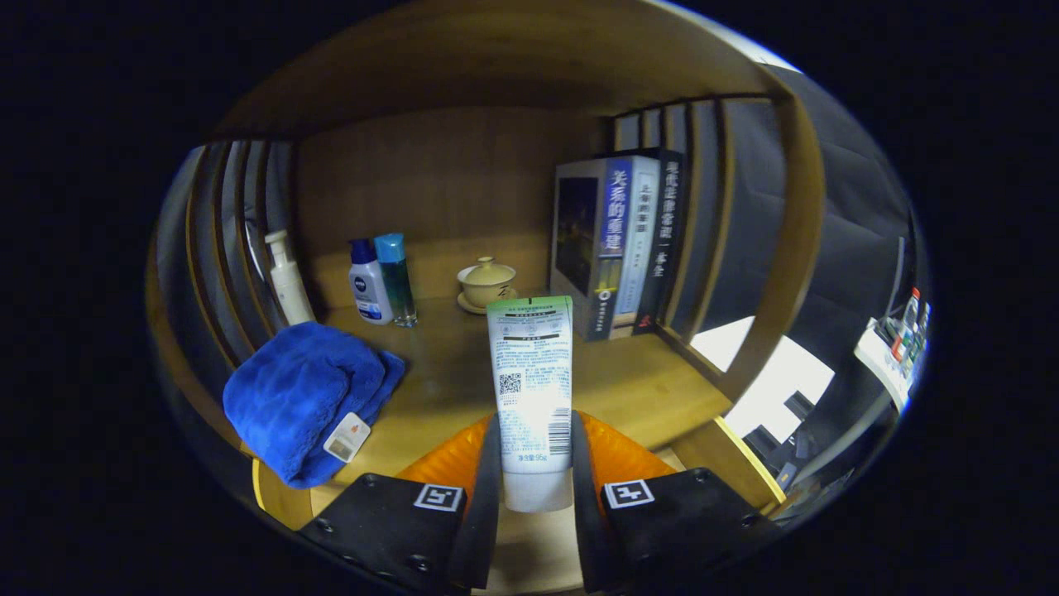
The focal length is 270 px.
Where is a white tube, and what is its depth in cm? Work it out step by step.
Position in the image: (531, 389)
Opposite edges: (496, 404), (572, 404)
Size in the image = 572 - 496 = 76 px
Actual size: about 3.6 cm
Depth = focal length * actual size / size in the image = 270 * 3.6 / 76 = 12.8 cm
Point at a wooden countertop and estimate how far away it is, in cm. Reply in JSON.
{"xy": [629, 385], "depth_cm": 27.5}
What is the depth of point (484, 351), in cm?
33.6
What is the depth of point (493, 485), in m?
0.072
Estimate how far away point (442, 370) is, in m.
0.298
